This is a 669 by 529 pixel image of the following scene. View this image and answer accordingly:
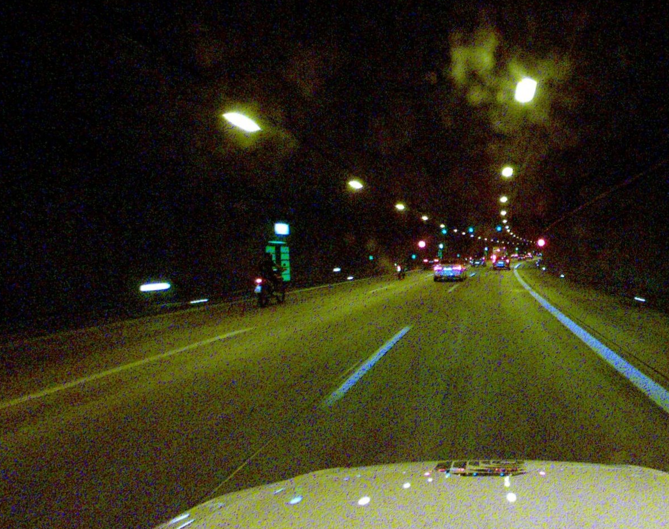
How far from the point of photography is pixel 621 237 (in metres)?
20.2

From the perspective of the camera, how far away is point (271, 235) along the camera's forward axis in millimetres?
28476

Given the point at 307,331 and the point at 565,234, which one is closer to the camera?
the point at 307,331

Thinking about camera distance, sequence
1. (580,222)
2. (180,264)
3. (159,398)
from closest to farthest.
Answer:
(159,398) < (180,264) < (580,222)

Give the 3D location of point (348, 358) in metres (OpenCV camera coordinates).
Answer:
(0.26, 1.39, 8.48)

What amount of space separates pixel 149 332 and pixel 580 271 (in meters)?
26.2

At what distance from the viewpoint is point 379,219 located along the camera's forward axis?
47.1 metres

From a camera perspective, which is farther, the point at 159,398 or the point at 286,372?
the point at 286,372

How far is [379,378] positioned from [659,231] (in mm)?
13127

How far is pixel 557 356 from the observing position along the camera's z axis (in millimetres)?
7724

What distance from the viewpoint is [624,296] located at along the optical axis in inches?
660

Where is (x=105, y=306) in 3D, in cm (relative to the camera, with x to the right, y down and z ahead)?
(-596, 110, 1708)

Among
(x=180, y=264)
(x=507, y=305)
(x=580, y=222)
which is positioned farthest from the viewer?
(x=580, y=222)

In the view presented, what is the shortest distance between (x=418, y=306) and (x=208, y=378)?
10.0 m

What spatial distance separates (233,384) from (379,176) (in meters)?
17.2

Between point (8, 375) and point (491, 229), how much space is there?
6992 cm

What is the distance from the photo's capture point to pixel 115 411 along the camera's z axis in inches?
250

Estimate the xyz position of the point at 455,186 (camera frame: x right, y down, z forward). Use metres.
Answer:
(6.07, -3.90, 26.75)

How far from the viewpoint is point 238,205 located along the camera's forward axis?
80.1 ft

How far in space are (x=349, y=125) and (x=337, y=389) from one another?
31.3ft

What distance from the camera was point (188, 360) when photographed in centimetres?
920

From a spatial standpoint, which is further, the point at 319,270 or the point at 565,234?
the point at 565,234

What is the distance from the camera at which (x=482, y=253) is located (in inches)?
2693
